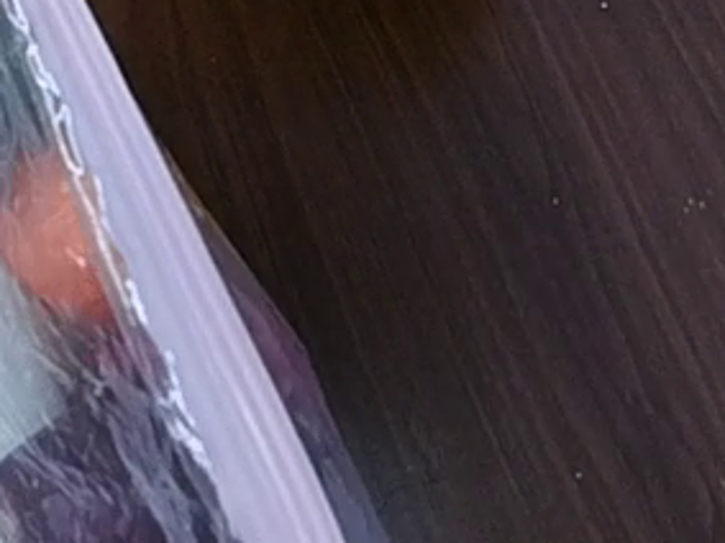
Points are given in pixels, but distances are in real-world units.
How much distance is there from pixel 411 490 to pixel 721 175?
11.01 inches

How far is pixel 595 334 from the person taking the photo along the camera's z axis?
1.464ft

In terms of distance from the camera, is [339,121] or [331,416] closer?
[331,416]

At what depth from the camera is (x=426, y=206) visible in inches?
17.56

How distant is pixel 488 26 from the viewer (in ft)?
1.628

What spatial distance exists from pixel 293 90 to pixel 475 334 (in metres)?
0.158

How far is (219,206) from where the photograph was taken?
16.50 inches

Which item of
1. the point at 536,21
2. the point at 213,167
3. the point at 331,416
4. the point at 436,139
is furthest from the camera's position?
the point at 536,21

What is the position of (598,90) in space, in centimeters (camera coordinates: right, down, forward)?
(14.0, -10.9, 50.2)

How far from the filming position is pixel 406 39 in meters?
0.479

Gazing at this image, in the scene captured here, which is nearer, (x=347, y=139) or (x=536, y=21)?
(x=347, y=139)

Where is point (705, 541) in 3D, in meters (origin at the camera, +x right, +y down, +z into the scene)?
(0.183, 0.142, 0.422)

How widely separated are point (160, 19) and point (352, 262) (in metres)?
0.169

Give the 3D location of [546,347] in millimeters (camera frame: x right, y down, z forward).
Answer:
(94, 38, 436)

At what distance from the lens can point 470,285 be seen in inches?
17.22

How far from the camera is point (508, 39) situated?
49.7cm

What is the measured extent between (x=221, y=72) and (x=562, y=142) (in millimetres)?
192

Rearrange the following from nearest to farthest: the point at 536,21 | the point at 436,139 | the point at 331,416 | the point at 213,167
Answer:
1. the point at 331,416
2. the point at 213,167
3. the point at 436,139
4. the point at 536,21

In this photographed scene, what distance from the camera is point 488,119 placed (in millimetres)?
474

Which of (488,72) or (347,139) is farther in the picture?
(488,72)

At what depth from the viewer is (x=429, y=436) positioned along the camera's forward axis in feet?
1.332

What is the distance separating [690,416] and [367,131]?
0.758 feet

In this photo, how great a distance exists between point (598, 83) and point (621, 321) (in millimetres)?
150
